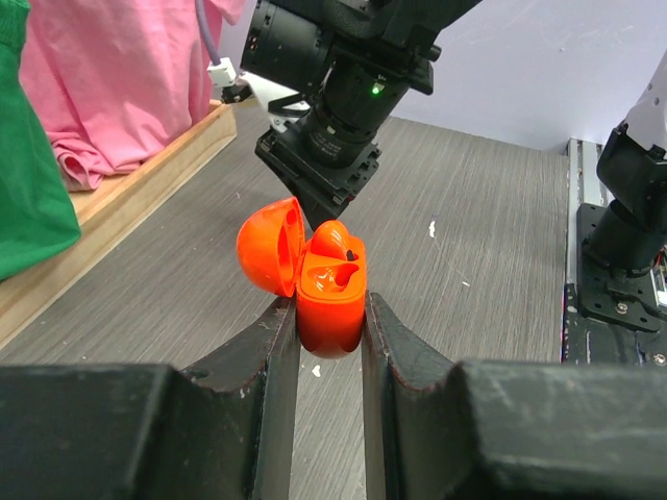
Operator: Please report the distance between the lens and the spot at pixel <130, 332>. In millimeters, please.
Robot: around 362 mm
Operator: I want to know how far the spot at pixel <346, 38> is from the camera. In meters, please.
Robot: around 0.267 m
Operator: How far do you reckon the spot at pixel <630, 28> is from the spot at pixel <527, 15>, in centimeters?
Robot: around 13.8 cm
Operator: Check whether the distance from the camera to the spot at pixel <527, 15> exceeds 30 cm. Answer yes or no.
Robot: yes
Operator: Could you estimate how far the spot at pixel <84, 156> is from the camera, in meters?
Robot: around 0.523 m
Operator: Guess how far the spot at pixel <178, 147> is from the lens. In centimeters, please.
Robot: around 50.9 cm
